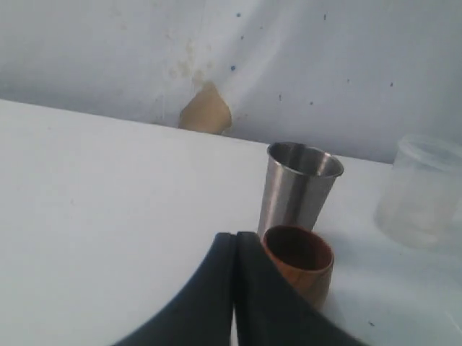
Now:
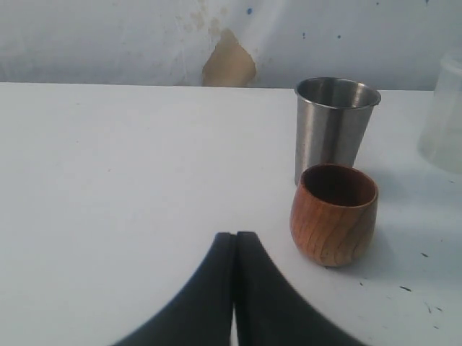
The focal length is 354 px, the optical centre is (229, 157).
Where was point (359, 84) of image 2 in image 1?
[325, 154]
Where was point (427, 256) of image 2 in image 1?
[373, 325]
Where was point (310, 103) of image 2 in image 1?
[279, 165]
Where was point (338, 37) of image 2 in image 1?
[311, 103]
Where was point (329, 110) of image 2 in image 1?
[296, 175]
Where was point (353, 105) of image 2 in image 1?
[318, 173]
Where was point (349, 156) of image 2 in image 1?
[310, 219]
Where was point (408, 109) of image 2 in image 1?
[367, 179]
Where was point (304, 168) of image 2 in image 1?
[268, 225]
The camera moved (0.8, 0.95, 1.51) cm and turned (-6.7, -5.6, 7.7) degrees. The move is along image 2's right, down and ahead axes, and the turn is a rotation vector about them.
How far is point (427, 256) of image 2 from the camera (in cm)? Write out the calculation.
In image 1: (373, 325)
Lens distortion: small
Without the rotation = (373, 325) rotated by (6.7, 5.6, -7.7) degrees = (426, 261)
Shift in y = 261 - 256 = 5 px, too small to triangulate
Estimated depth ~ 34.8 cm
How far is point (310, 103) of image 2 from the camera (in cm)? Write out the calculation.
In image 1: (279, 165)
Lens distortion: small
Without the rotation = (279, 165) rotated by (6.7, 5.6, -7.7) degrees = (313, 114)
Shift in y = 114 - 103 = 11 px
Pixels from centre = 114 - 157 = -43 px
Depth = (focal length * move down - pixels from centre * move ahead) / shift = (354 * 0.95 - (-43) * 1.51) / 11 = (336.3 - (-64.93)) / 11 = 401.23 / 11 = 36.5 cm
